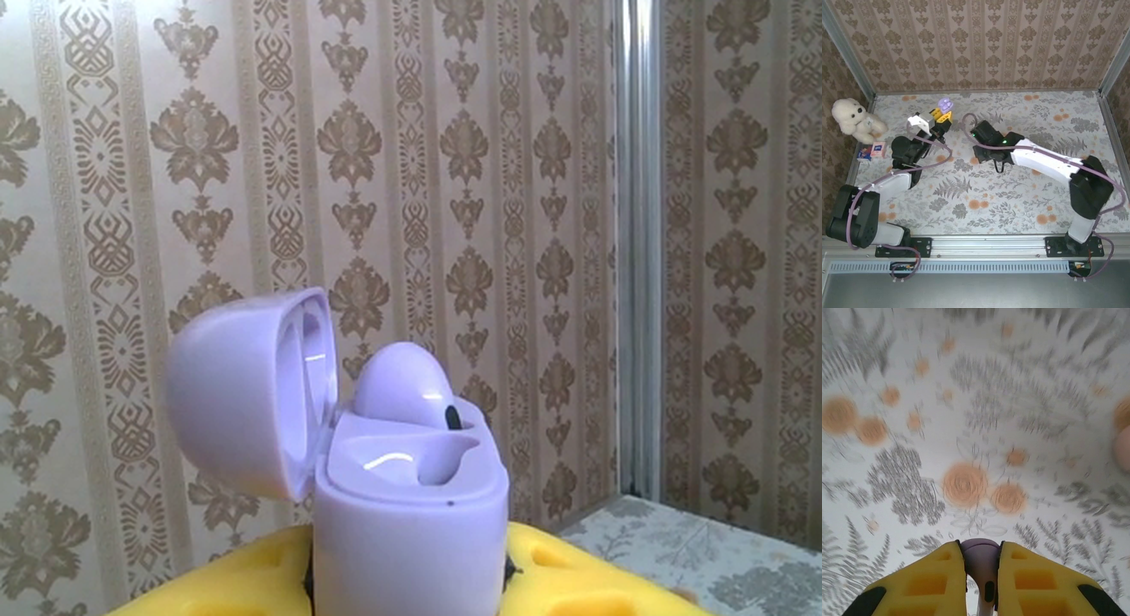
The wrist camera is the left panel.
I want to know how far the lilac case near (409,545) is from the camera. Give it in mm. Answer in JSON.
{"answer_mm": 60}
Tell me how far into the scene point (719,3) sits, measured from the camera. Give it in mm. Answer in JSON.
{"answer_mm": 765}
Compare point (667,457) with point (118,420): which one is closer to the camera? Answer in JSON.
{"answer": "point (118,420)"}
